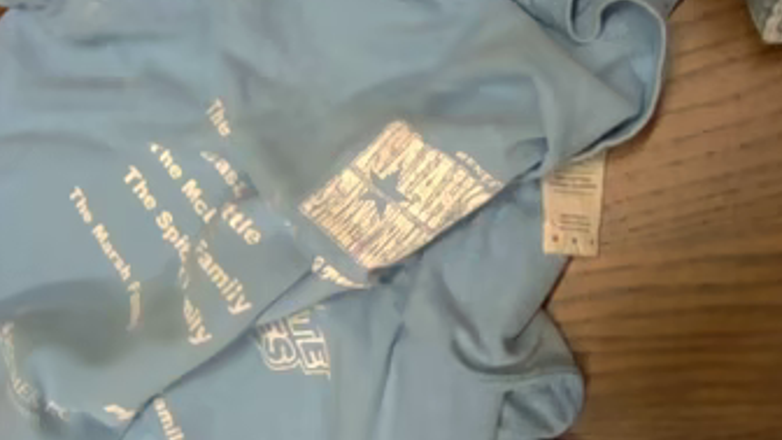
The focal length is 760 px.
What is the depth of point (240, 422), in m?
0.339
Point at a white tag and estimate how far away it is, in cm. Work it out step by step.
Position in the image: (573, 187)
Edge pixels: (543, 203), (601, 203)
Size in the image = 601 - 543 = 58 px
True size: about 2.2 cm
Distance from the camera = focal length * true size / size in the image = 760 * 2.2 / 58 = 28.8 cm
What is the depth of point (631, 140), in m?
0.279
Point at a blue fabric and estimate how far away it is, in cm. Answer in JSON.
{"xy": [210, 327], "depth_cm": 34.1}
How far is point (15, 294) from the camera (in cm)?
37.5
